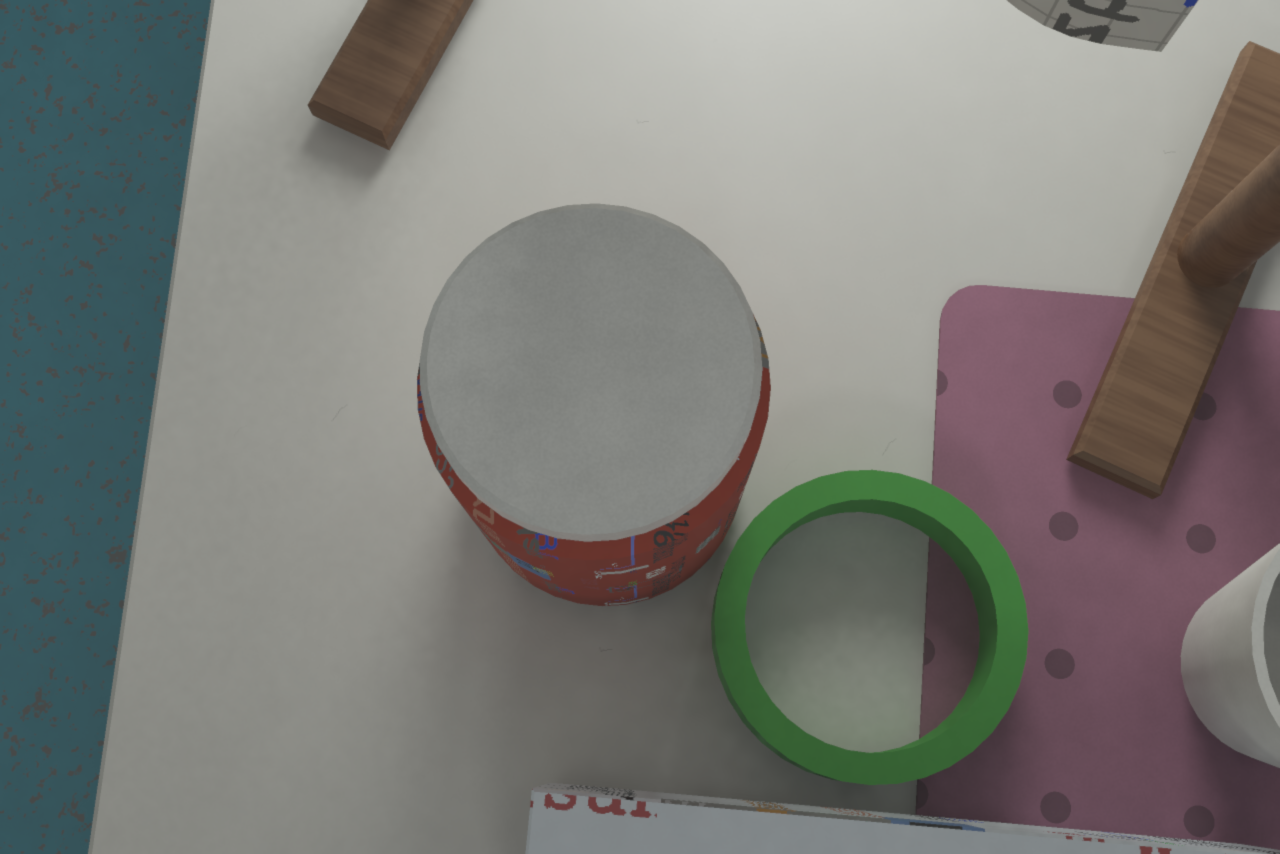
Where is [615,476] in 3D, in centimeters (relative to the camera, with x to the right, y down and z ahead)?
(-0.6, 1.1, 33.0)

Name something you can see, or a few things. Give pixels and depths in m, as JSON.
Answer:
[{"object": "jar", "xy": [595, 399], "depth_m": 0.334}]

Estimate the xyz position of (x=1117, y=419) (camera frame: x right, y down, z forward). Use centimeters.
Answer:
(15.2, -0.2, 45.7)

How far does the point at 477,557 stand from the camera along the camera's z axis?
463 millimetres

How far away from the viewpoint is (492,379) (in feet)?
1.100

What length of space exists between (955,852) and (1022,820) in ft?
0.276

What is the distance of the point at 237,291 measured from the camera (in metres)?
0.484

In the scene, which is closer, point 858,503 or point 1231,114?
point 858,503

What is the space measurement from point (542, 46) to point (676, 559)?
211 millimetres

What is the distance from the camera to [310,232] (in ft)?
1.602

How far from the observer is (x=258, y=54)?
503 mm

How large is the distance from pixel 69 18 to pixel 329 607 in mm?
920

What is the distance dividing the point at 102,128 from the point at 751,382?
39.00 inches

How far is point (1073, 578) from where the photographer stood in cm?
45.8

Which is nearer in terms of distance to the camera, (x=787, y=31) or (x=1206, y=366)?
(x=1206, y=366)

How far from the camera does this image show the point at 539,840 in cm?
36.9

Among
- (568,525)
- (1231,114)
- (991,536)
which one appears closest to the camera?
(568,525)

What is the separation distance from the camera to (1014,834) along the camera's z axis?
1.208ft
